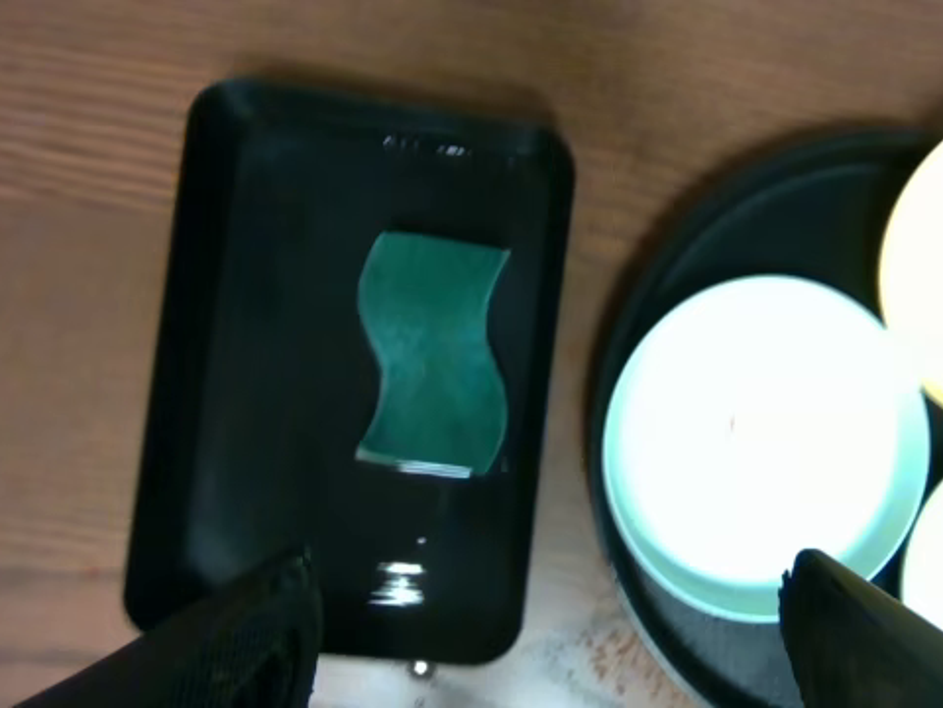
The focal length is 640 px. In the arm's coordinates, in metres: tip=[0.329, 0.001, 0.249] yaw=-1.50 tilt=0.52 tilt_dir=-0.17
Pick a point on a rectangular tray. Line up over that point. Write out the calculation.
Rectangular tray: at (256, 295)
Where the gripper would land: (488, 441)
Gap right in the picture ≈ -0.124 m
Gap up in the picture ≈ 0.074 m
Picture right, in the arm's axes = (cos(yaw), sin(yaw)) = (cos(-1.50), sin(-1.50)) = (0.071, -0.997)
Picture up, in the arm's axes = (-sin(yaw), cos(yaw)) = (0.997, 0.071)
Move = gap right × picture right + gap up × picture up = -0.124 × (0.071, -0.997) + 0.074 × (0.997, 0.071) = (0.065, 0.129) m
Goal = tip + move = (0.329, 0.001) + (0.065, 0.129) = (0.394, 0.130) m
Distance to move = √(0.065² + 0.129²) = 0.144 m
Lined up to begin with (within 0.02 m)? 0.144 ≥ 0.02, so no
